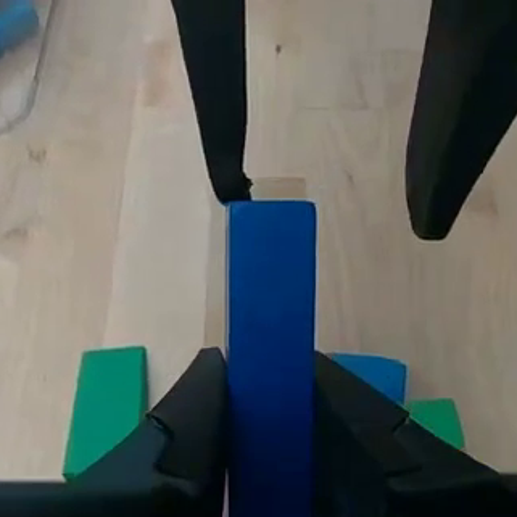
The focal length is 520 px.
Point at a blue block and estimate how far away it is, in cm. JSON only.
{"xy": [272, 226], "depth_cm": 8.6}
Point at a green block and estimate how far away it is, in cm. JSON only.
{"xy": [111, 398], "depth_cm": 21.4}
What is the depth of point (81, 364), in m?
0.230
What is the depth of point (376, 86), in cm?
29.1
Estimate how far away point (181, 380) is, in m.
0.090
